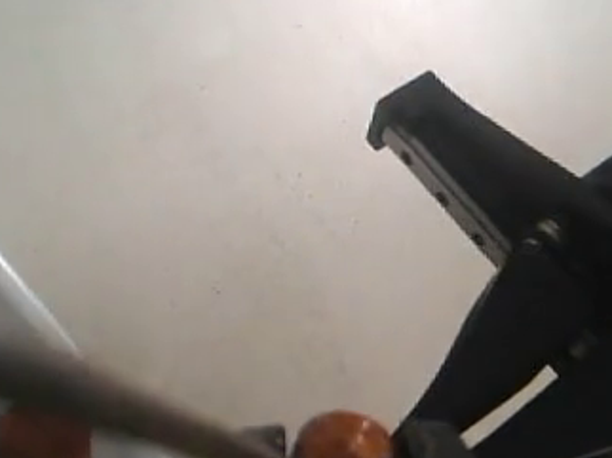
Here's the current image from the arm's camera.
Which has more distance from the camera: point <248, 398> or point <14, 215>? Point <248, 398>.
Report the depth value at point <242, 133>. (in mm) Approximately 312 mm.
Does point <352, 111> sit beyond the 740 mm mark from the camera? No.
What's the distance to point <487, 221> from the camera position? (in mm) Approximately 193 mm.
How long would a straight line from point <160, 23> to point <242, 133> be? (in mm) Approximately 44 mm.
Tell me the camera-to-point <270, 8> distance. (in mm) Approximately 331 mm.
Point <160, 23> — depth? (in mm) Approximately 296 mm.
